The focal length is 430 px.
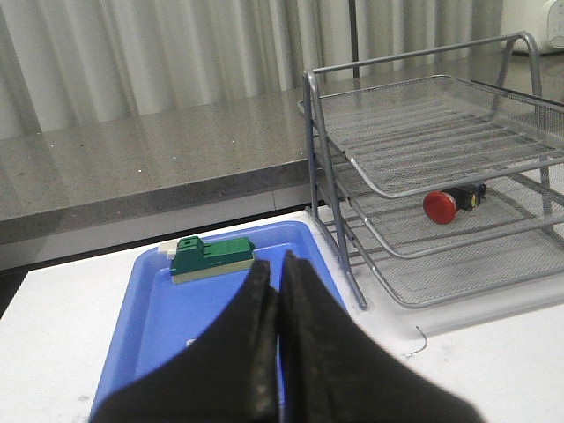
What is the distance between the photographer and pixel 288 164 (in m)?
0.728

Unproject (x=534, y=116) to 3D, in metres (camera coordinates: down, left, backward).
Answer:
(-0.090, -0.301, -0.521)

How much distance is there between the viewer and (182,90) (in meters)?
1.257

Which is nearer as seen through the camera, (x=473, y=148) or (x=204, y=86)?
(x=473, y=148)

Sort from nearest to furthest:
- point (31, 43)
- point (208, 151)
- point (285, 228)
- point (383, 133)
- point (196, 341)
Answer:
point (196, 341)
point (383, 133)
point (285, 228)
point (208, 151)
point (31, 43)

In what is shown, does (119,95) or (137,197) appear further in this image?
(119,95)

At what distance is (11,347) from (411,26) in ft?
4.250

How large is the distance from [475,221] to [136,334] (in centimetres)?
47.6

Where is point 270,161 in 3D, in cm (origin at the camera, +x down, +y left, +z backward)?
(-5.2, 2.0, -74.4)

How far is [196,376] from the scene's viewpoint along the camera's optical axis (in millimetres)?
66

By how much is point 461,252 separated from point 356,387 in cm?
56.6

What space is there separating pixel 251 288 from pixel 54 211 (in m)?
0.675

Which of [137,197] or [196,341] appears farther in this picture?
[137,197]

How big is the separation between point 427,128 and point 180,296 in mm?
406

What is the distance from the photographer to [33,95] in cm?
116.3

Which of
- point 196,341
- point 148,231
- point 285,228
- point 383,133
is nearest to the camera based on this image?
point 196,341

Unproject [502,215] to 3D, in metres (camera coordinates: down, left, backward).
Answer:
(0.033, -0.314, -0.621)

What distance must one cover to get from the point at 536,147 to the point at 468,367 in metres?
0.243

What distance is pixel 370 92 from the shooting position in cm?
72.3

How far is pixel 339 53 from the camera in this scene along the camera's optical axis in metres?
1.316

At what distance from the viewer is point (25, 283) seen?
2.200 ft

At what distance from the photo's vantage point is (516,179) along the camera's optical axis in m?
0.588

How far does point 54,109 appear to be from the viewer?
1.200 meters
